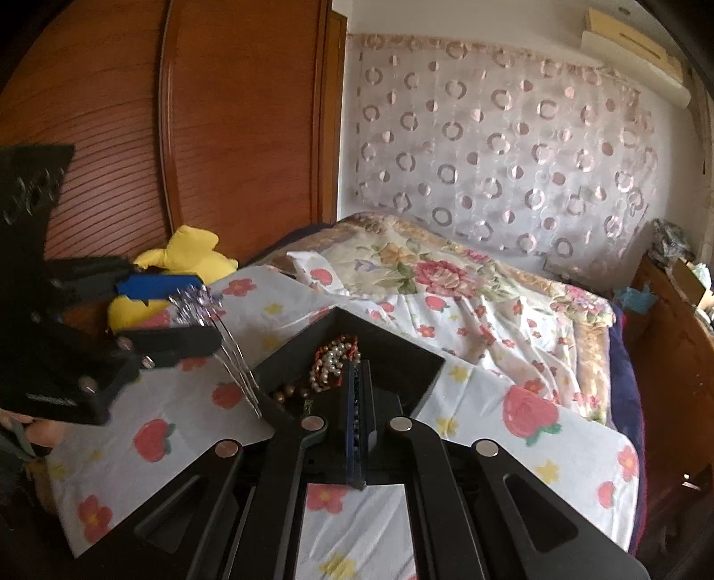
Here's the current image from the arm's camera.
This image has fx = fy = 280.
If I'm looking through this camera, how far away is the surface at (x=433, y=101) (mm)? 1466
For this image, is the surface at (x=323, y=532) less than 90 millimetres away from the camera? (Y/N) N
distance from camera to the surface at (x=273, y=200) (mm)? 1046
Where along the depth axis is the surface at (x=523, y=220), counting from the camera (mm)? 1560
